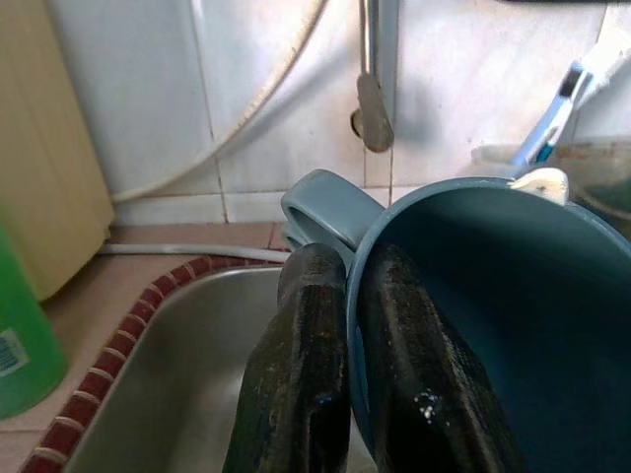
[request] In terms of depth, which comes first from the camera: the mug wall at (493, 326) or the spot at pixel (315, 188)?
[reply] spot at pixel (315, 188)
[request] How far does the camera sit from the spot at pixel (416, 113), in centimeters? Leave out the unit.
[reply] 40.5
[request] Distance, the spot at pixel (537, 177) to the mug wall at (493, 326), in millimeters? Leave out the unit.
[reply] 63
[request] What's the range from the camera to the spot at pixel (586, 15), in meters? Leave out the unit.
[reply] 0.364
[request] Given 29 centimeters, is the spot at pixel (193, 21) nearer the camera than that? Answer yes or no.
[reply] no
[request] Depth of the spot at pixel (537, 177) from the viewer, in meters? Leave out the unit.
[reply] 0.089
